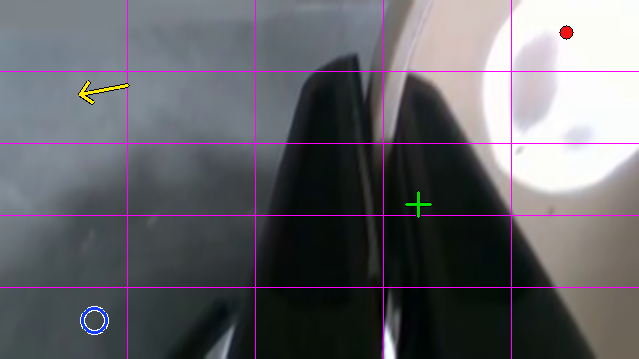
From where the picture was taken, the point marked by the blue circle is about 28.9 inches away.
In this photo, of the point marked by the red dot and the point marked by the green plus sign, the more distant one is the point marked by the red dot.
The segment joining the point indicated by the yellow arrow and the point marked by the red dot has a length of 24.6 inches.
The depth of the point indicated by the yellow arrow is 27.9 inches.
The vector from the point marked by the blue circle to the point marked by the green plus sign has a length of 27.6 inches.
